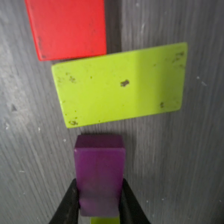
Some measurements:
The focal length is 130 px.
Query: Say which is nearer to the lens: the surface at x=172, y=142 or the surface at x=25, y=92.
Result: the surface at x=25, y=92
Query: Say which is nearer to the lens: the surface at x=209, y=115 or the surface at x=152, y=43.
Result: the surface at x=152, y=43
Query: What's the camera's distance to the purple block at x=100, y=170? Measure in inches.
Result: 3 in
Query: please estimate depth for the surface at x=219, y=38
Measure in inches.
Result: 3 in
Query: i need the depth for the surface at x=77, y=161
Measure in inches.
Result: 3 in
